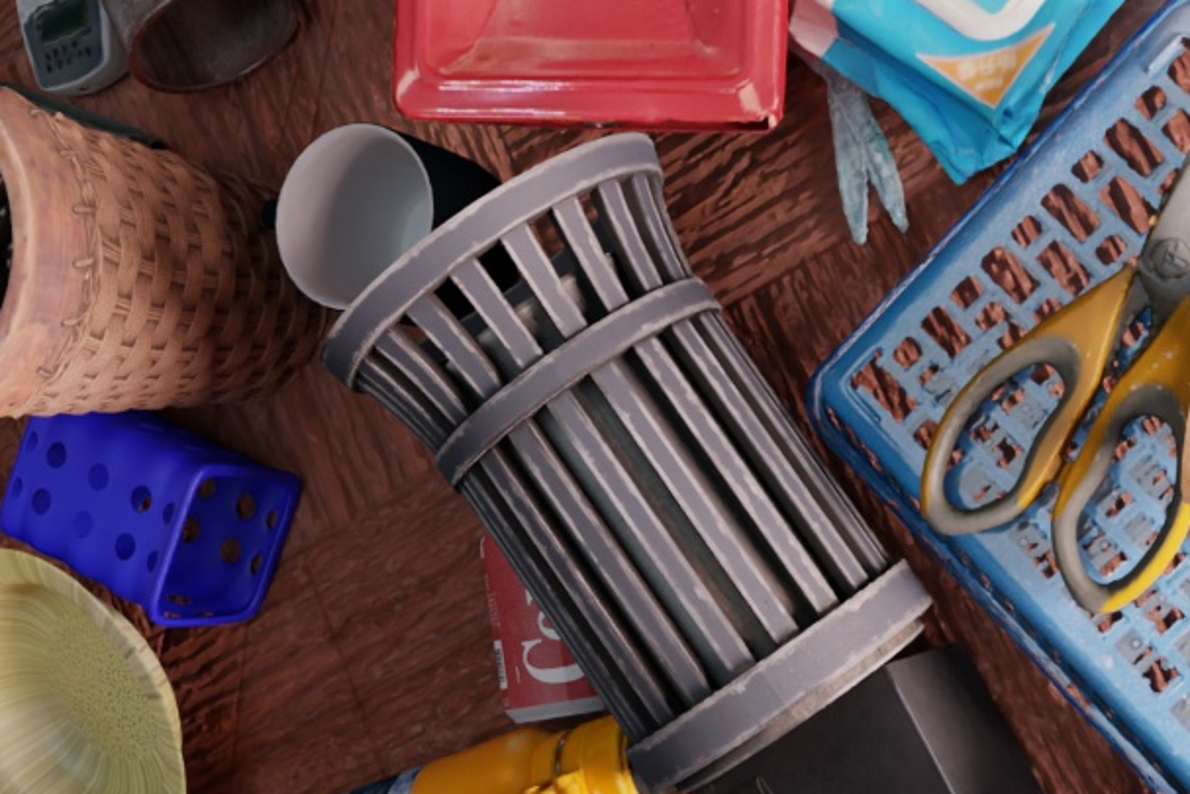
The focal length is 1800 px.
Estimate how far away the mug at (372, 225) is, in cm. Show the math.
Edges: (305, 295), (472, 160)
Real size ≈ 10.1 cm
Size in pixels = √((472 − 305)² + (295 − 160)²) = 215 px
Distance = focal length × real size ÷ size in pixels = 1800 × 10.1 ÷ 215 = 84.6 cm
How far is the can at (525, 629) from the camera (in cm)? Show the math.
Edges: (482, 538), (594, 714)
Real size ≈ 9.6 cm
Size in pixels = √((594 − 482)² + (714 − 538)²) = 209 px
Distance = focal length × real size ÷ size in pixels = 1800 × 9.6 ÷ 209 = 82.7 cm
